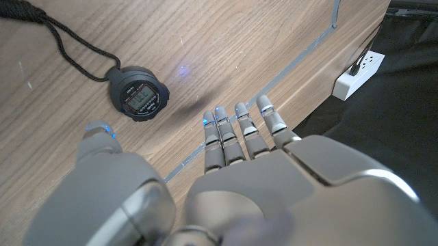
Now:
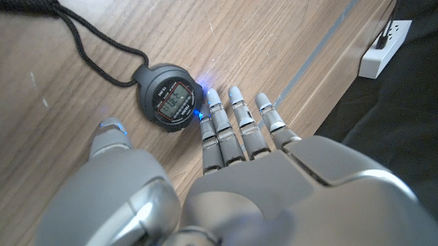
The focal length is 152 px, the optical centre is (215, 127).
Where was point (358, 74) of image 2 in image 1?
[332, 93]
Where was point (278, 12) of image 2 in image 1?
[249, 34]
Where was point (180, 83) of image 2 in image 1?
[146, 84]
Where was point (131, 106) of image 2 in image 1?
[103, 96]
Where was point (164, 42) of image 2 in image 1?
[136, 49]
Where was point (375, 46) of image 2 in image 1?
[348, 72]
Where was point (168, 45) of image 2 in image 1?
[139, 52]
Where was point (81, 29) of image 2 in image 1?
[63, 34]
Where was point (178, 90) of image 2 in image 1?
[145, 90]
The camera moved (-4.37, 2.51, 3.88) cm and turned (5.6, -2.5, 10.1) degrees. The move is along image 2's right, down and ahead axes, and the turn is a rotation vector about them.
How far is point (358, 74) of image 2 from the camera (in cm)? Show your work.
Match in image 1: (332, 93)
Lens distortion: small, but non-square pixels can throw off triangulation
Depth ≈ 46.0 cm
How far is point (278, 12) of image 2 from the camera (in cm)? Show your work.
Match in image 1: (249, 34)
Lens distortion: small, but non-square pixels can throw off triangulation
Depth ≈ 20.0 cm
